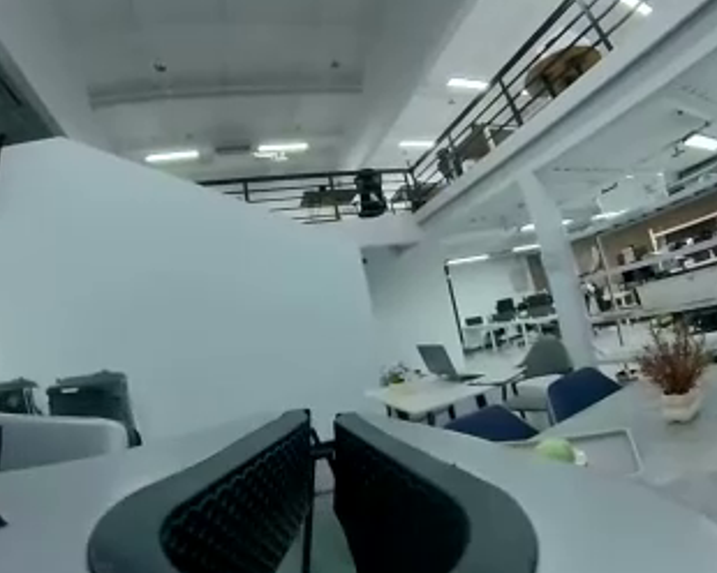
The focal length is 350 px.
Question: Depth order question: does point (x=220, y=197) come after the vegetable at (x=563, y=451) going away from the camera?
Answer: Yes.

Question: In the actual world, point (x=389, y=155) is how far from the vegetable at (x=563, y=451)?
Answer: About 29.0 ft.

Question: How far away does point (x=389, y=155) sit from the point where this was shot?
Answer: About 28.5 ft.

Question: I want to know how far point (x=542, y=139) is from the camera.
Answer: About 10.2 ft.

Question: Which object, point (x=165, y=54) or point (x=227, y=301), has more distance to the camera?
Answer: Point (x=165, y=54).

